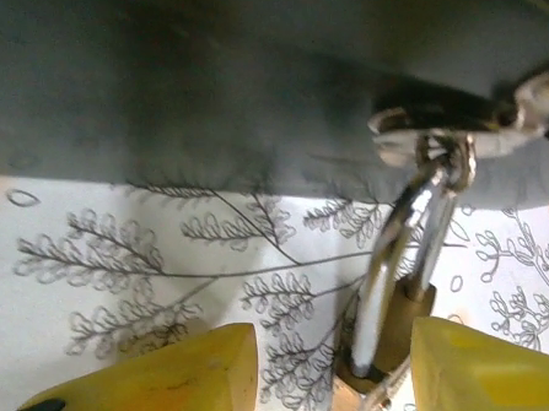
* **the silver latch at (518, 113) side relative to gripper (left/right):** right
